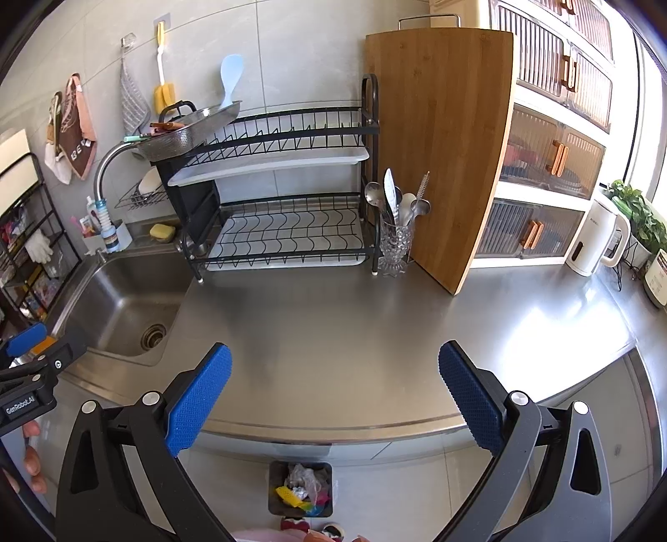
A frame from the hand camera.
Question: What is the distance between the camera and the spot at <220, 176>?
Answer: 39cm.

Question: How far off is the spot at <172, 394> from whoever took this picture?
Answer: 7cm.

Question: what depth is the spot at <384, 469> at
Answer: 85cm.

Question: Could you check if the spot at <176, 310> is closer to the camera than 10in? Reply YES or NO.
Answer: NO.

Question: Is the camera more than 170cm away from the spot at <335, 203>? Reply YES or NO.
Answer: NO.

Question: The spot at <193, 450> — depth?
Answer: 88cm.

